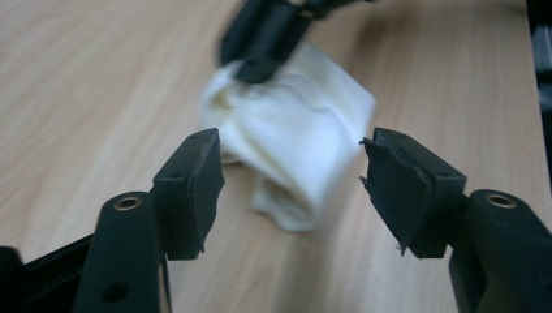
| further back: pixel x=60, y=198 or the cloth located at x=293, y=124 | pixel x=60, y=198 |
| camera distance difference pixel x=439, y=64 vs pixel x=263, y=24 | 8.0 cm |
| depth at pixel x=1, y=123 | 16.9 cm |
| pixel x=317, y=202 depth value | 11.2 cm |
